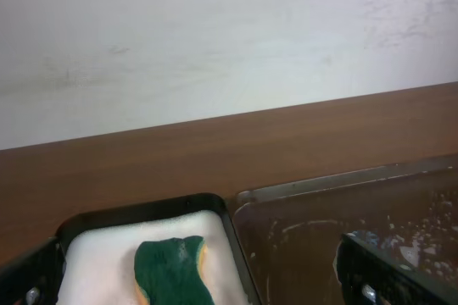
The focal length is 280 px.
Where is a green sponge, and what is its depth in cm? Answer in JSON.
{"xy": [170, 257], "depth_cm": 25.8}
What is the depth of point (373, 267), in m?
0.074
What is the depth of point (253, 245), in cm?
30.3
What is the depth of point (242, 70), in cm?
60.1
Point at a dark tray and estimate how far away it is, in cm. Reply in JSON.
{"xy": [294, 216], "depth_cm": 33.6}
